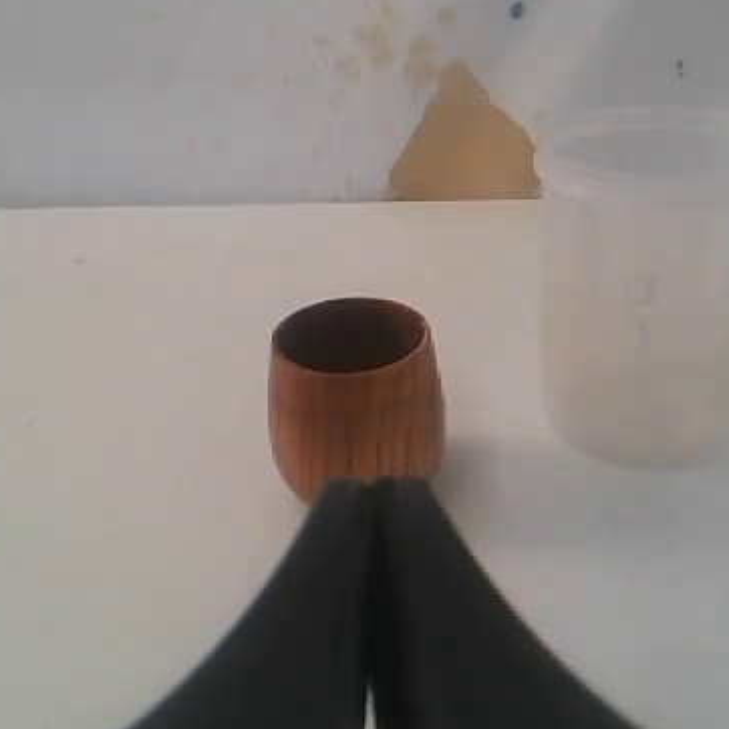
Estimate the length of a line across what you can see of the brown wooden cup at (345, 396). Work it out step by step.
Real size: about 6.8 cm
Endpoints: (269, 410), (439, 380)
Size in pixels = sqrt((439 - 269)^2 + (410 - 380)^2) = 173 px
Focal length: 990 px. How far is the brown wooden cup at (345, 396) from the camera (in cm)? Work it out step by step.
Distance from the camera = focal length * real size / size in pixels = 990 * 6.8 / 173 = 38.9 cm
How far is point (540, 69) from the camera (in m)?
0.727
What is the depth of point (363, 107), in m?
0.752
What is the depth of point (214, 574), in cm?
39.5
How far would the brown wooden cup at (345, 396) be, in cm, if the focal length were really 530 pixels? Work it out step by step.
Distance from the camera = focal length * real size / size in pixels = 530 * 6.8 / 173 = 20.8 cm
